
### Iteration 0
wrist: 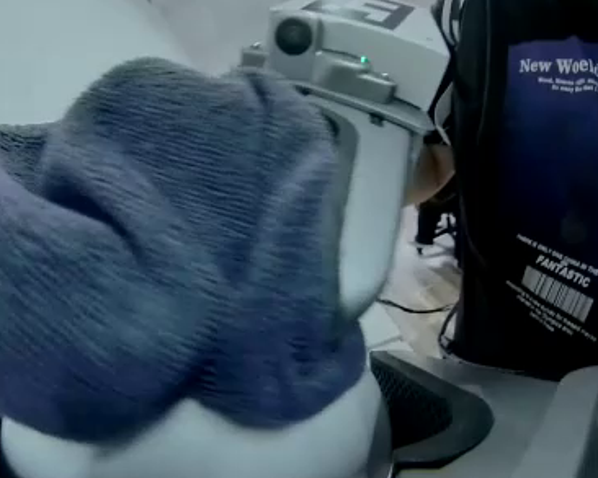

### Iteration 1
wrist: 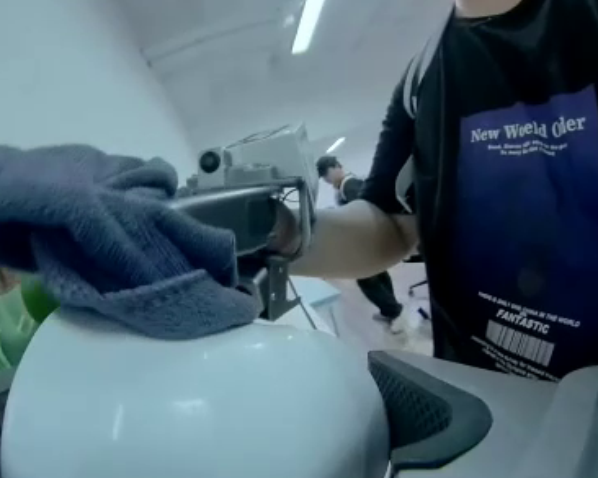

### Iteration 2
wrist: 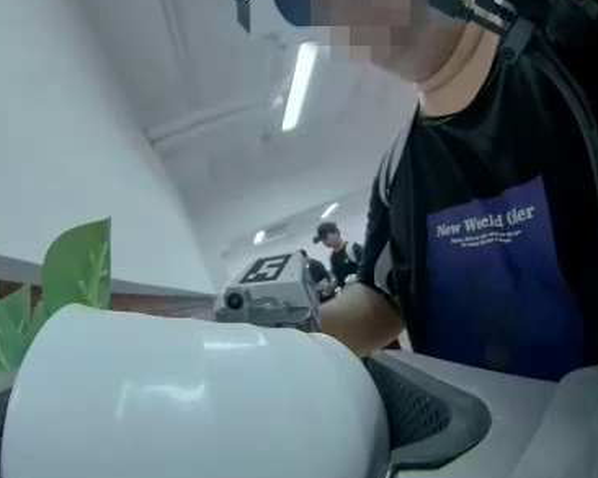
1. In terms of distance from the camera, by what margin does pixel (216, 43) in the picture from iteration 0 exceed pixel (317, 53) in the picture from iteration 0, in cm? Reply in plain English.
Roughly 246.8 cm.
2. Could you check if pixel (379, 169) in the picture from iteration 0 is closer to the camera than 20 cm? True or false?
True.
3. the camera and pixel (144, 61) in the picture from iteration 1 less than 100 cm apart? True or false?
False.
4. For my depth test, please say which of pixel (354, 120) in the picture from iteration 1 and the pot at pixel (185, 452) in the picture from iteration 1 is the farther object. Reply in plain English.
Probably pixel (354, 120) in the picture from iteration 1.
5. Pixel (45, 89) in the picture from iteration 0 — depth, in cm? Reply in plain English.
I'd say 22.4 cm.
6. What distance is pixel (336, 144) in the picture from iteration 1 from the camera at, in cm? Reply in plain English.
Approximately 398.4 cm.
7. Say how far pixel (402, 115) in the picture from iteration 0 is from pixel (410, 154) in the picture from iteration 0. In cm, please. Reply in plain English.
Estimated: 2.5 cm.
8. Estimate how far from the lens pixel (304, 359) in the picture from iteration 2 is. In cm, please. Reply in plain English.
I'd say 8.6 cm.
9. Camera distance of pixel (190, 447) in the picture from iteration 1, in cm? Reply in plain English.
Close to 4.0 cm.
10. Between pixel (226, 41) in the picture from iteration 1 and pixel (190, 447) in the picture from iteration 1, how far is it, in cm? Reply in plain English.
It's about 254.1 cm.
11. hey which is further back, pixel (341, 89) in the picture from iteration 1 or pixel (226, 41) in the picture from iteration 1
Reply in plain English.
Pixel (341, 89) in the picture from iteration 1 is more distant.
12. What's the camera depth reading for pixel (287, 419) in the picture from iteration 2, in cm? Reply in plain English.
6.6 cm, roughly.
